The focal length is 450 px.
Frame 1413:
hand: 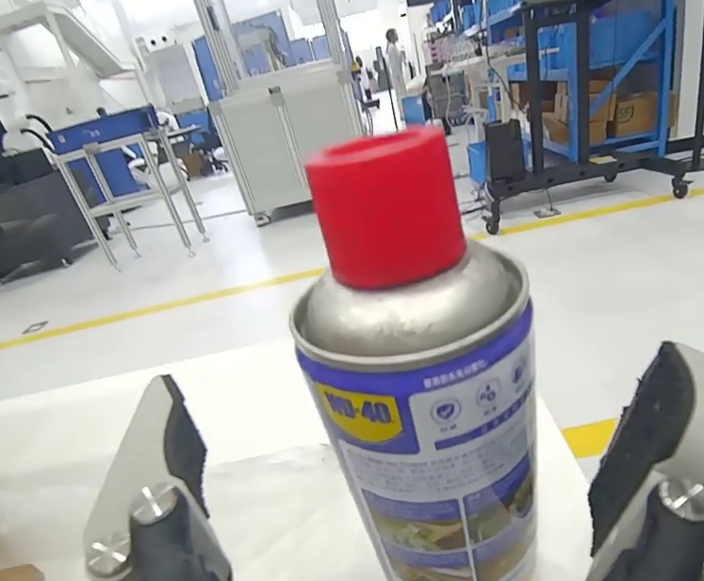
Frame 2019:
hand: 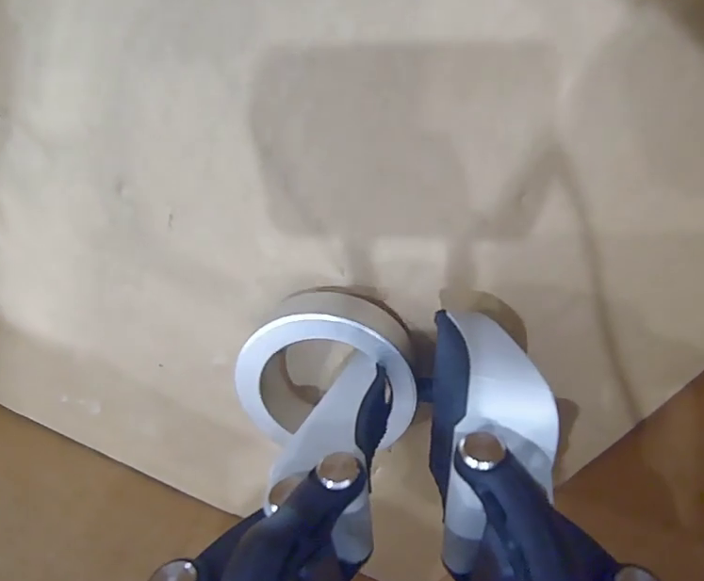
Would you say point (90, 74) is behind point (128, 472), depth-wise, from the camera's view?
No
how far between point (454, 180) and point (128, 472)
6.3 inches
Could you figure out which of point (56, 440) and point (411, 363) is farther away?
Point (56, 440)
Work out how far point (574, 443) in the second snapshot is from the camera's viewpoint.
5.1 inches
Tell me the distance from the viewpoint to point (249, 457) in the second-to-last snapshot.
12.1 inches
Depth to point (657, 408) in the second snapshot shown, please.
4.7 inches
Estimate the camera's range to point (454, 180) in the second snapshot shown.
4.2 inches
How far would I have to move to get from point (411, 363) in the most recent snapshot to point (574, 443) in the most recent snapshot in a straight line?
2.5 inches
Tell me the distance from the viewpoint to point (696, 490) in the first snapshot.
2.5 inches
